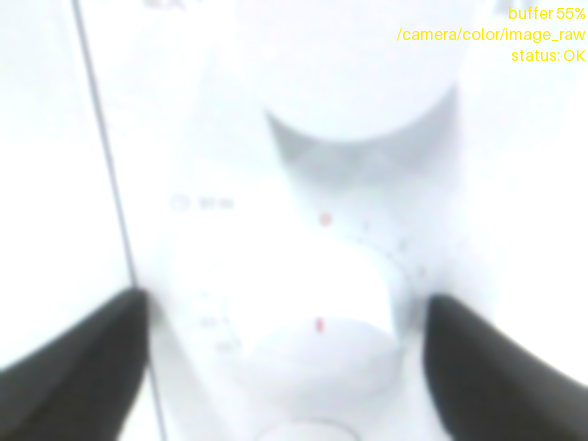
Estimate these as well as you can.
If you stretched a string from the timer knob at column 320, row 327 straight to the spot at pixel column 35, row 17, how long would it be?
About 7.9 cm
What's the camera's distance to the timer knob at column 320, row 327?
About 10.4 cm
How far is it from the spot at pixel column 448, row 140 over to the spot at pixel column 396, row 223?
About 2.1 cm
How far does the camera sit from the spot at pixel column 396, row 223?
About 10.7 cm
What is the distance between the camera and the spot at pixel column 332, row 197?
About 10.3 cm
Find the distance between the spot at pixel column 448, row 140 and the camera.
About 9.6 cm
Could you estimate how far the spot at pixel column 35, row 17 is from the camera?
About 8.3 cm
